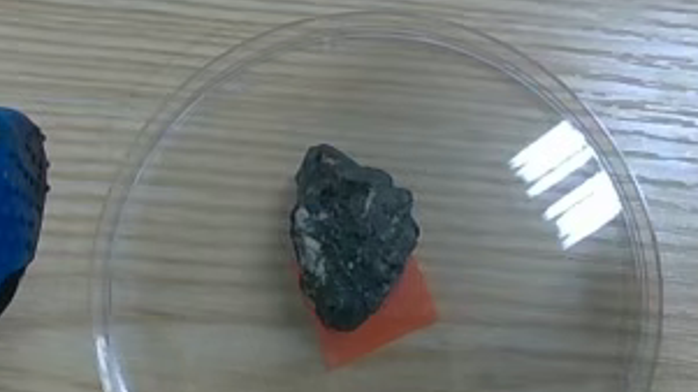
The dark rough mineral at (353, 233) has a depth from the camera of 15 centimetres.
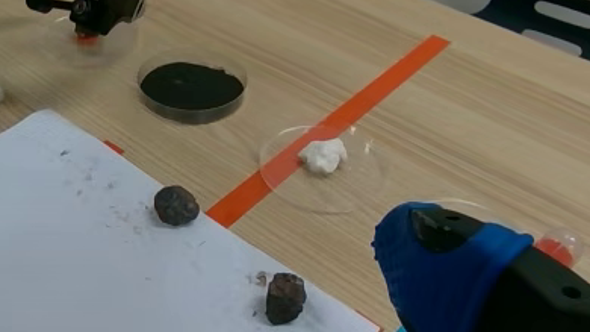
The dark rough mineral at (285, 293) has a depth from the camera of 33 centimetres.
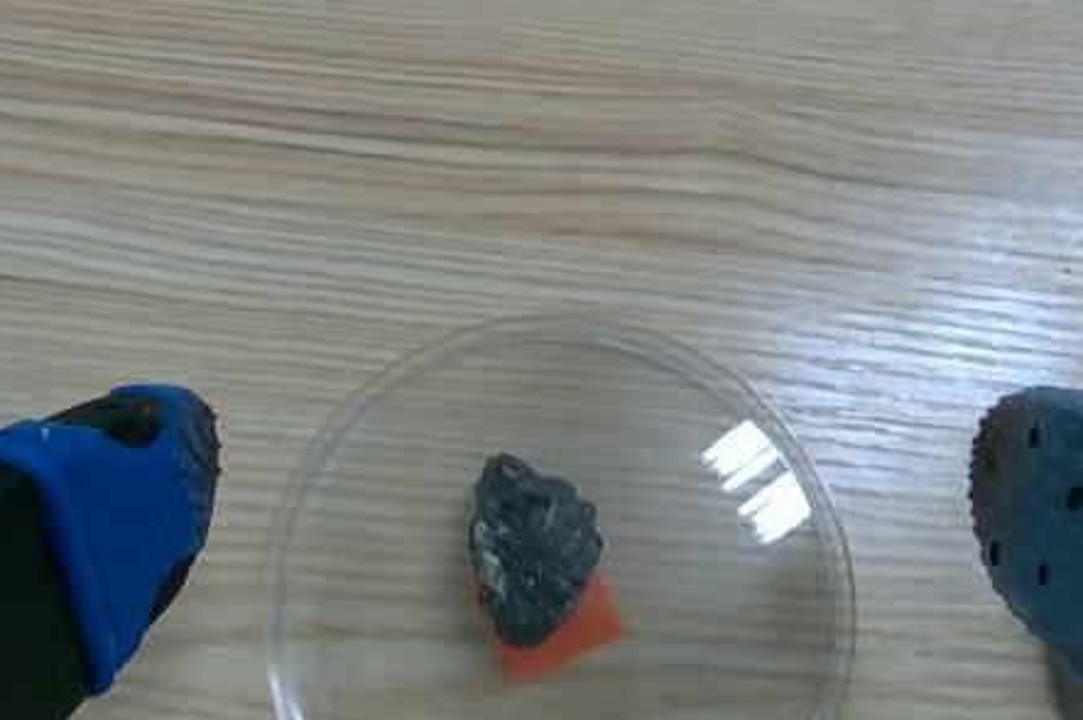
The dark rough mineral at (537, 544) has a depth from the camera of 15 centimetres.
